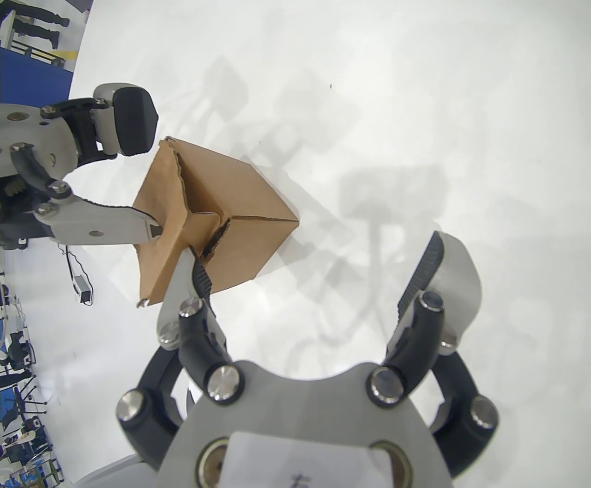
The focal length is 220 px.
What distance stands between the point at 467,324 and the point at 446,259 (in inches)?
0.90

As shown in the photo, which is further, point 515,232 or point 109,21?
point 109,21

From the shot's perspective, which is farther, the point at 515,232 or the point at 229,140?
the point at 229,140

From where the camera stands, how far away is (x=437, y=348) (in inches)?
2.52

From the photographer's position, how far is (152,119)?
191mm

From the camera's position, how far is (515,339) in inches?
5.08

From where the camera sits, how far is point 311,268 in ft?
0.61

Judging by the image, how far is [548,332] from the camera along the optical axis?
12.2 cm

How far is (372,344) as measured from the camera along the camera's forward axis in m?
0.17

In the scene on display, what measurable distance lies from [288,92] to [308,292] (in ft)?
0.57

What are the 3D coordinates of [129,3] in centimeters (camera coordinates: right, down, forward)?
(-29.4, -36.3, 30.7)

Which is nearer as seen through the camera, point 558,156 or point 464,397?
point 464,397

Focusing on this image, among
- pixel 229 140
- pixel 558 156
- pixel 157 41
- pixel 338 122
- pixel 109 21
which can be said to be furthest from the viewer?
pixel 109 21

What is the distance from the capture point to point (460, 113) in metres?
0.14

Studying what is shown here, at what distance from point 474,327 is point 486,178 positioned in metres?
0.09

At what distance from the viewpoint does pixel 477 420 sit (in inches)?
2.22

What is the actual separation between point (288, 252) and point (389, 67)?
0.16 metres

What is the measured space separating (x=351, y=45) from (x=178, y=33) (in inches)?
9.32

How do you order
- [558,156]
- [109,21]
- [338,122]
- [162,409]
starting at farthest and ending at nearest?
1. [109,21]
2. [338,122]
3. [558,156]
4. [162,409]

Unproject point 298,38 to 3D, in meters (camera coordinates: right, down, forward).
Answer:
(-0.010, -0.166, 0.186)

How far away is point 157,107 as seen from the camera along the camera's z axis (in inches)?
10.67

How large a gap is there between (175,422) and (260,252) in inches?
4.84

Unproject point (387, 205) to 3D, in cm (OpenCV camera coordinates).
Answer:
(5.6, -1.7, 15.9)
